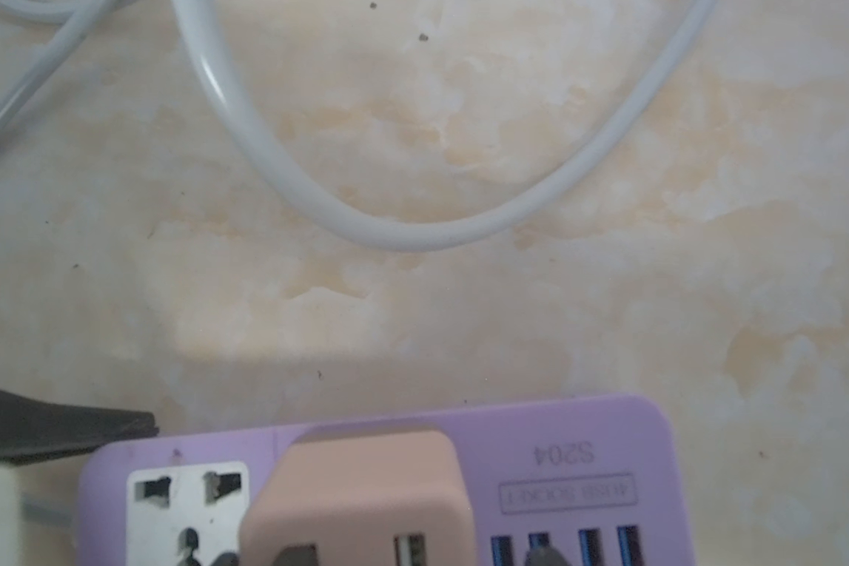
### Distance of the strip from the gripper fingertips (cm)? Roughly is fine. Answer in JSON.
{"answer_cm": 5}

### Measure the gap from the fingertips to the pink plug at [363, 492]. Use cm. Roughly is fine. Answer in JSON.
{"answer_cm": 2}

